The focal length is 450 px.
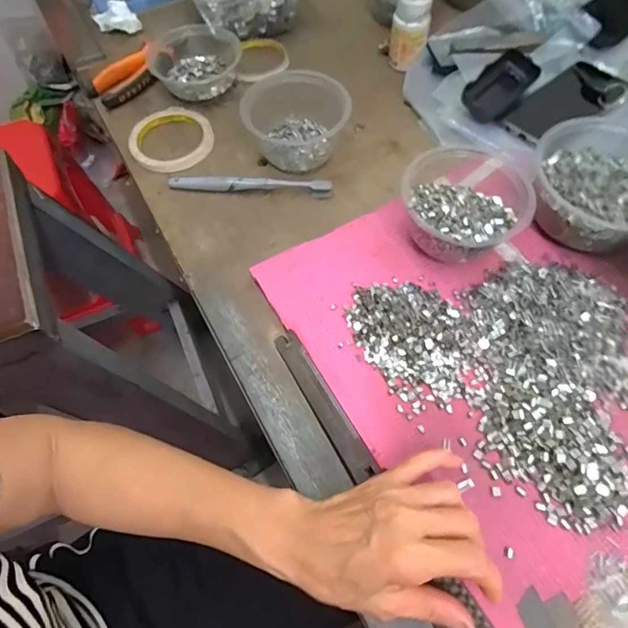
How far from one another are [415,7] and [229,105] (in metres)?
0.250

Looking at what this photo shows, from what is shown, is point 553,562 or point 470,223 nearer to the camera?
point 553,562

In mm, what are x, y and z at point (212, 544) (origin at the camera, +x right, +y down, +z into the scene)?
(-69, 157, 305)

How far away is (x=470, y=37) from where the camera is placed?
0.584 metres

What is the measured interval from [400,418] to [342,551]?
124 millimetres

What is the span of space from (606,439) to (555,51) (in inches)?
19.24

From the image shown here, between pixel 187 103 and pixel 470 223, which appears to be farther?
pixel 187 103

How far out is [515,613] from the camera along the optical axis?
0.994 feet

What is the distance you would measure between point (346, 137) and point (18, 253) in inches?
15.80

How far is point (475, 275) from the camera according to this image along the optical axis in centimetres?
43.0

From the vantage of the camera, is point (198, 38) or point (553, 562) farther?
point (198, 38)

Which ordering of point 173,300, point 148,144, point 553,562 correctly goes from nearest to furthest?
point 553,562 → point 148,144 → point 173,300

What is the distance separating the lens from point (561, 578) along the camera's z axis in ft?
1.022

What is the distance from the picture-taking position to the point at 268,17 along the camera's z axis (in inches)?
23.44

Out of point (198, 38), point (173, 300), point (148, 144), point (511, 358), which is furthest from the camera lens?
point (173, 300)

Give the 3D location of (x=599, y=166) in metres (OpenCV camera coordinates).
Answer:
(0.282, -0.145, 0.441)

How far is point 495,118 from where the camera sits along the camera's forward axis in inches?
20.30

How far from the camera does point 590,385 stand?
0.372m

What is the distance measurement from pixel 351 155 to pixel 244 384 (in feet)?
0.968

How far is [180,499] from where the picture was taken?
1.010 ft

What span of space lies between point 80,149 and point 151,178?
1.166 m

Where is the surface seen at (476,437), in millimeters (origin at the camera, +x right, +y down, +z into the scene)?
(130, 98, 357)

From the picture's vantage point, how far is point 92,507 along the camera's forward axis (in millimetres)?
322
